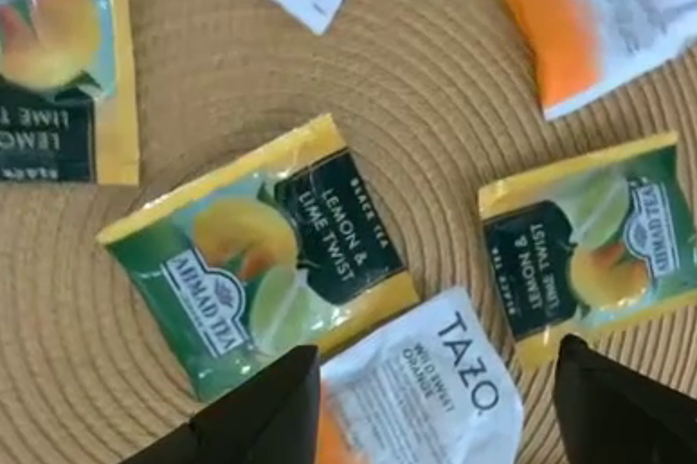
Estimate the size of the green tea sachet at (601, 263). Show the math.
Actual span ≈ 6.3 cm
Edge pixels: (571, 158), (620, 328)
Span in the image = √((620 - 571)² + (328 - 158)²) = 177 px
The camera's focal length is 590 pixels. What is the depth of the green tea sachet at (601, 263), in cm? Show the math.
Depth = focal length × actual span / span in the image = 590 × 6.3 / 177 = 21.0 cm
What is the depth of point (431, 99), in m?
0.186
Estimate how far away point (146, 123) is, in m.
0.166
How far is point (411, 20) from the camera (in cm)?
18.2
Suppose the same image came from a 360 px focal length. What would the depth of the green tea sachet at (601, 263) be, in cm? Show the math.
Depth = focal length × actual span / span in the image = 360 × 6.3 / 177 = 12.8 cm
